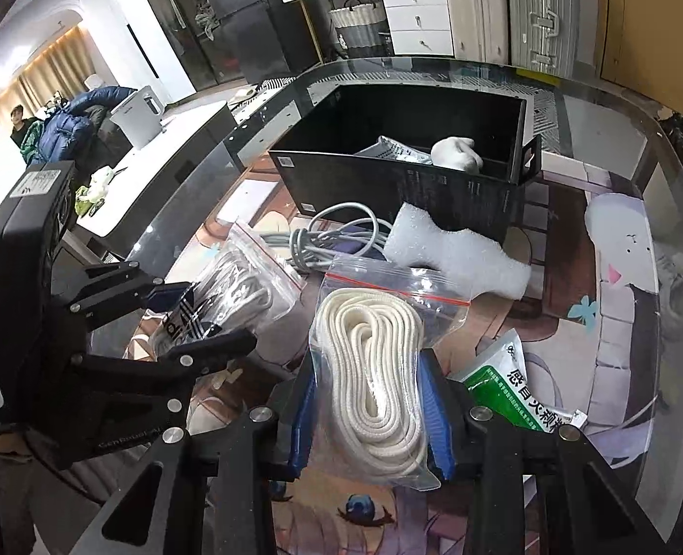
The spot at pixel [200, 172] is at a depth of 15.5 inches.
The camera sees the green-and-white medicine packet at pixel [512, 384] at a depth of 5.3 inches.
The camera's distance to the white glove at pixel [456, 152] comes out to 8.4 inches.
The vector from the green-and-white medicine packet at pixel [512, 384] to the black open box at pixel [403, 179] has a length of 5.3 inches.
